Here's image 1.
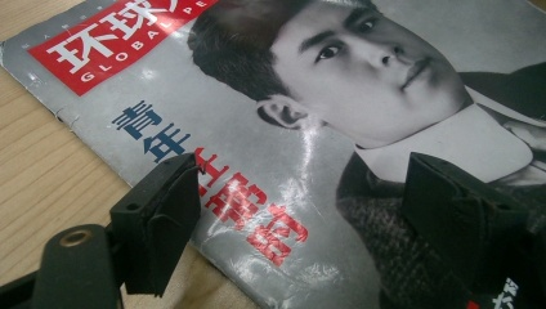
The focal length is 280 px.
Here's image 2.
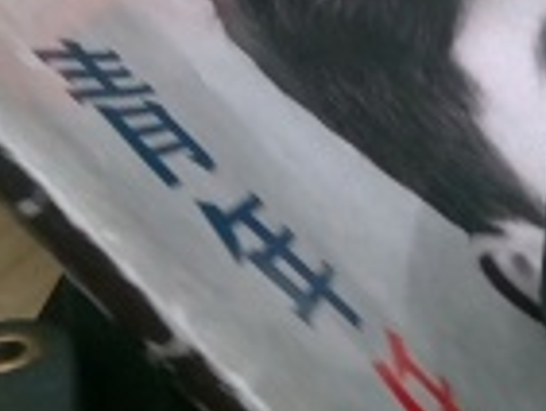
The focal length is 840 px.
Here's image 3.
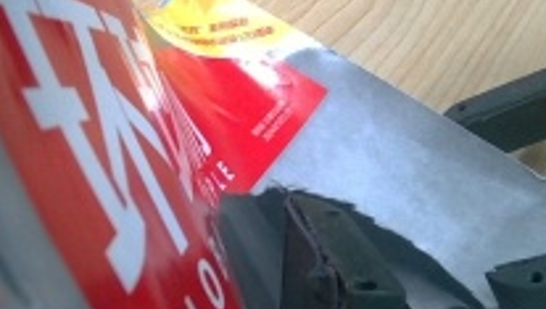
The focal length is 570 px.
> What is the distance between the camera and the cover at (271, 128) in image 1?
about 12.1cm
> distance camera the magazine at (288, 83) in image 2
about 10.8cm
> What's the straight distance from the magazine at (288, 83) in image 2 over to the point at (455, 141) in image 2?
about 2.3cm
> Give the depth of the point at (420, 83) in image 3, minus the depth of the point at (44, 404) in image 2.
17.6cm
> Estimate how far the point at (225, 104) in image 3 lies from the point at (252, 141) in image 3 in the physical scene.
about 1.5cm
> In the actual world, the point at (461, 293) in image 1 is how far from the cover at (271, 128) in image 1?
about 8.7cm
